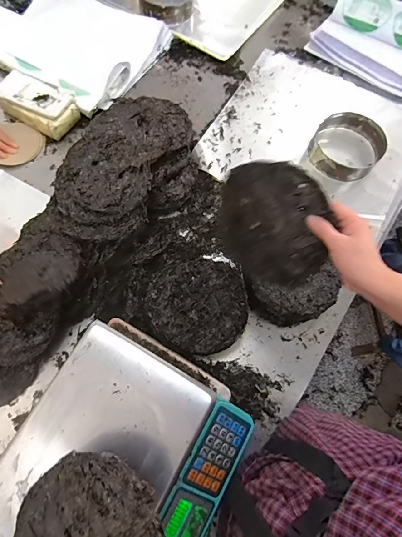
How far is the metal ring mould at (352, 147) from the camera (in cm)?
82.6
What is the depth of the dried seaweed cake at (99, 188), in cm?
66.8
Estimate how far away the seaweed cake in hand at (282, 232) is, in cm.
49.4
